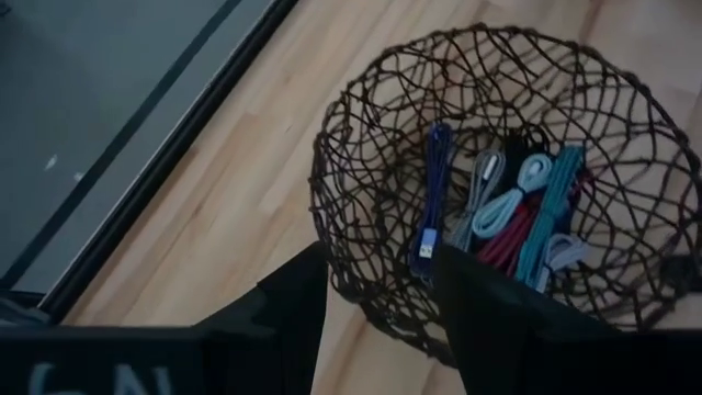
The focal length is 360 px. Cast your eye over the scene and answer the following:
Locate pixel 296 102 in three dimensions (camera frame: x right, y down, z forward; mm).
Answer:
(-76, -130, 471)

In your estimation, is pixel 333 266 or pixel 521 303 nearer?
pixel 521 303

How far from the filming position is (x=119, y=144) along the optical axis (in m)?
1.572

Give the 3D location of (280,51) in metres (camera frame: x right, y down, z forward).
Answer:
(-0.105, -0.213, 0.505)

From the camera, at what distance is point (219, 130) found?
0.471 metres

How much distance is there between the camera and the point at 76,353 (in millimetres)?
35

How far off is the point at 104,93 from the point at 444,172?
1896mm

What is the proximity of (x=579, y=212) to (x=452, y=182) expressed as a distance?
0.132 metres

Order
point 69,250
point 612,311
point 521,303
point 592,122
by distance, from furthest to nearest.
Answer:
point 69,250, point 592,122, point 612,311, point 521,303

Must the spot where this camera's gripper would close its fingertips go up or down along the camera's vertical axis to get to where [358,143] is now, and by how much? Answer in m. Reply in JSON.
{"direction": "up", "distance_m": 0.080}

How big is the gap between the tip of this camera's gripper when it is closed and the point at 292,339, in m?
0.050

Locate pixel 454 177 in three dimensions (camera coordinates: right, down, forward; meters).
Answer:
(0.115, -0.027, 0.404)

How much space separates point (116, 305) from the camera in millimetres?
408

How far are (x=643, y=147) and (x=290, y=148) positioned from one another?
16.14 inches

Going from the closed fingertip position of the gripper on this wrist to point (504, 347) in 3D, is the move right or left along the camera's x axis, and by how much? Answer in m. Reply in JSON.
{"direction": "right", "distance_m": 0.019}

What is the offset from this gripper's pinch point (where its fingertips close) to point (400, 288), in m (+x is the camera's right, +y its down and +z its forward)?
(0.038, 0.070, 0.252)

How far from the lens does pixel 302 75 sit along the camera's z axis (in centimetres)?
48.6

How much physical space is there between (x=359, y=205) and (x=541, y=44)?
1.046ft

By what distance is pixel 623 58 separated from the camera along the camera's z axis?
435mm

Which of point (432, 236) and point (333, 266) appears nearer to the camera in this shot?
point (333, 266)

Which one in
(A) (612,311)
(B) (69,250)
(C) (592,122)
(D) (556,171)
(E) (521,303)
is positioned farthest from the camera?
(B) (69,250)

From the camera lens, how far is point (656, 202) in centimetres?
36.7

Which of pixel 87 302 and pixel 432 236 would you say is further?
pixel 87 302

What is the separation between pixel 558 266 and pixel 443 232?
0.363 feet

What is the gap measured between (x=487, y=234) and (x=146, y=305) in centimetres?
38.3

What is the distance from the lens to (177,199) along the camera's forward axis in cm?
44.4

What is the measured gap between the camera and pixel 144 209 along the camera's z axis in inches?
17.52
